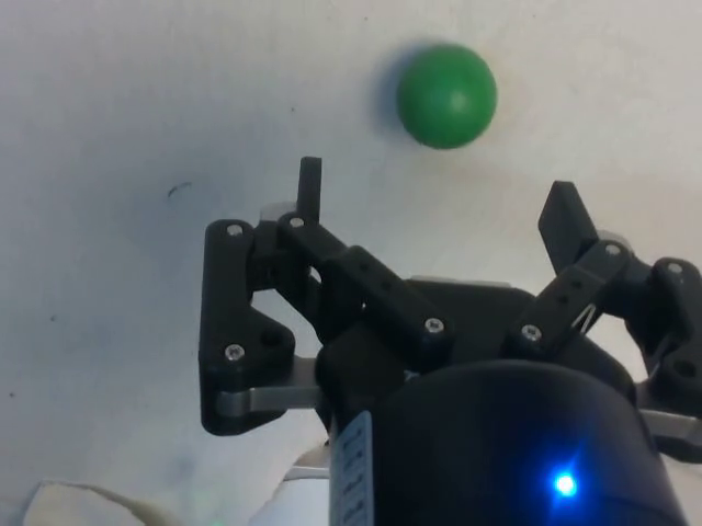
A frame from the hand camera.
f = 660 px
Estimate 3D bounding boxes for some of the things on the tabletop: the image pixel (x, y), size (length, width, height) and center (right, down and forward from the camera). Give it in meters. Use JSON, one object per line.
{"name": "green ball", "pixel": [446, 96], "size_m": [0.040, 0.035, 0.039], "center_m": [0.040, -0.076, 0.292]}

